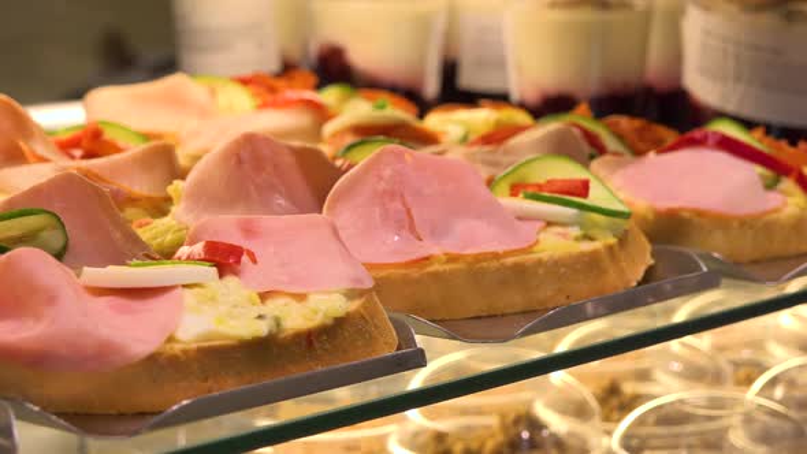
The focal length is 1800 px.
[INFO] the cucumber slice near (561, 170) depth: 664 millimeters
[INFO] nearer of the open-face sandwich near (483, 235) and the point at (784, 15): the open-face sandwich near (483, 235)
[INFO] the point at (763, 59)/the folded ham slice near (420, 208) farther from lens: the point at (763, 59)
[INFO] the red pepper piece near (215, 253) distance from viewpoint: 556 millimeters
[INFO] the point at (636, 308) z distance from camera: 599 millimeters
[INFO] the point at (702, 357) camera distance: 671 millimeters
